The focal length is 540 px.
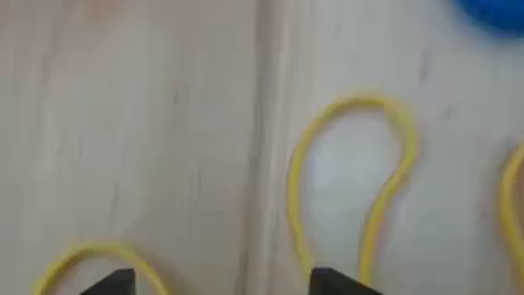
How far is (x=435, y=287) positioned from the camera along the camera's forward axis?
0.438 feet

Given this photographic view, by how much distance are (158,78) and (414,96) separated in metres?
0.06

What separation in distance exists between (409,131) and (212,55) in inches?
2.07

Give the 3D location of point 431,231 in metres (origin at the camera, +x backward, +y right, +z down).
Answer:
(-0.136, 0.040, 0.021)

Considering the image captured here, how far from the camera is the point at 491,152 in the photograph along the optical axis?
0.14 m

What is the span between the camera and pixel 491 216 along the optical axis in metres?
0.14

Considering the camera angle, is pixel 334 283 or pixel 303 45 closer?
pixel 334 283

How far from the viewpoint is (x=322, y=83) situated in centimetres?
14.0

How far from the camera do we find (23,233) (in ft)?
0.42

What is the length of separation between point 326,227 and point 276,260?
0.59 inches

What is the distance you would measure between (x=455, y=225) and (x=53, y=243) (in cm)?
9.9

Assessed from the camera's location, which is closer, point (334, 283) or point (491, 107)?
point (334, 283)

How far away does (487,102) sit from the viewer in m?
0.14

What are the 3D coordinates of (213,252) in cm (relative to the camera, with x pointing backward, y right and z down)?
(-13.0, -1.2, 2.6)

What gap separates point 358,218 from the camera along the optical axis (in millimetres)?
135

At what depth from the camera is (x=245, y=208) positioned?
13.3 cm

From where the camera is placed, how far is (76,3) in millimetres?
138

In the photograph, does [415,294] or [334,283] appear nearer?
[334,283]

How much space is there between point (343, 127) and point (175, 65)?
0.148ft

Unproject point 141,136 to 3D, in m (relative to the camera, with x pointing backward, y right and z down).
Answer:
(-0.134, -0.031, -0.003)

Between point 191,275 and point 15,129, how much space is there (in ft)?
0.19
